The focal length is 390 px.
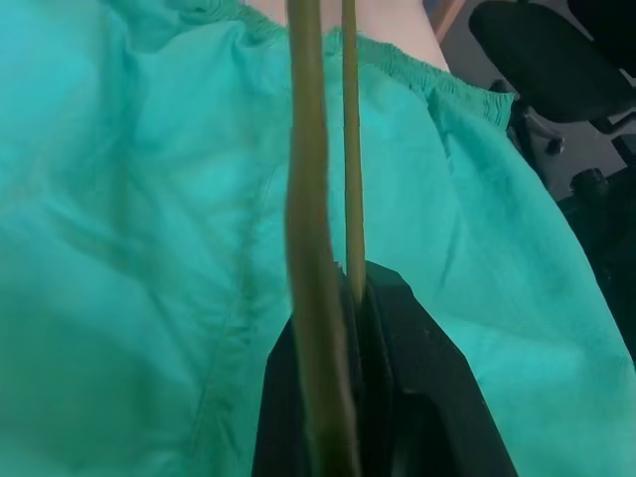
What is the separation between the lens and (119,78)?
161mm

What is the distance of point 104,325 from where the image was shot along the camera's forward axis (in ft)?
0.384

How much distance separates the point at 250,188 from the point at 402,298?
0.102 meters

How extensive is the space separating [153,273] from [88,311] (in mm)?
22

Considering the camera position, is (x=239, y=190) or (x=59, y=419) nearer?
(x=59, y=419)

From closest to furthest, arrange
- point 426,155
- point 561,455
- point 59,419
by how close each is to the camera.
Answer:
point 59,419
point 561,455
point 426,155

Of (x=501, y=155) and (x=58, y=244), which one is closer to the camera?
(x=58, y=244)

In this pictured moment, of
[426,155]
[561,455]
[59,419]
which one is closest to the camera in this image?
[59,419]

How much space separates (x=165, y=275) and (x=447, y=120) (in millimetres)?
179

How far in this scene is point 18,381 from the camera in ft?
0.342

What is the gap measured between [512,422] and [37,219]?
17.9 cm

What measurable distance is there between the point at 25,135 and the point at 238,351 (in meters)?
0.107

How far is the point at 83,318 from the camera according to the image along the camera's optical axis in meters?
0.116

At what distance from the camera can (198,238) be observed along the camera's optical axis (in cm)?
14.2

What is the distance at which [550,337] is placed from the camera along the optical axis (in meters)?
0.169

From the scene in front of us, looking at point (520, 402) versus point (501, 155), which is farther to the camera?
point (501, 155)

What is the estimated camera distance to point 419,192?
0.611ft

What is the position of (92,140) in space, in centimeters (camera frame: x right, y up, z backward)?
(-8.5, 3.7, -14.4)

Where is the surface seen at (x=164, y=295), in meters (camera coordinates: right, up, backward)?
(-0.051, -0.018, -0.128)

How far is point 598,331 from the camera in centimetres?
17.1

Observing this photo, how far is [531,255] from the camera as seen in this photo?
19.2 cm

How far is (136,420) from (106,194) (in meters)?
0.078

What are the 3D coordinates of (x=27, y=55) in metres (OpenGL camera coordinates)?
(-0.106, 0.068, -0.140)
